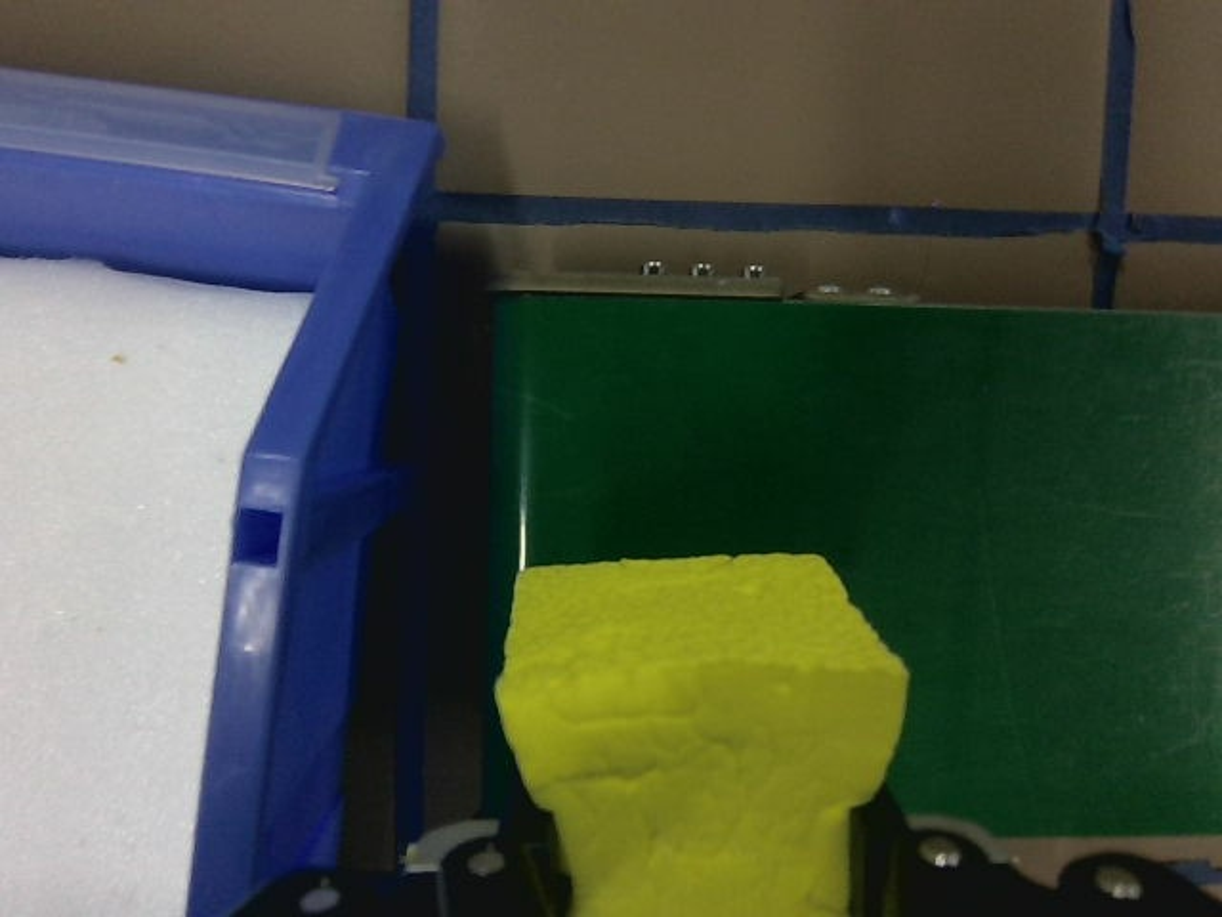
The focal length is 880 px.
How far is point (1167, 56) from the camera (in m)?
0.306
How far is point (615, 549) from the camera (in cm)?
24.1
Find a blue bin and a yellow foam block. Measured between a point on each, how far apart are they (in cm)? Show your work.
Blue bin: pixel (264, 195), depth ≈ 23.4 cm
Yellow foam block: pixel (701, 707), depth ≈ 12.7 cm
Gap across the image ≈ 14.9 cm
Depth gap = 23.4 − 12.7 = 10.7 cm
Distance = √(gap across the image² + depth gap²) = √(14.9² + 10.7²) = 18.3 cm
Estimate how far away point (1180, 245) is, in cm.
31.1
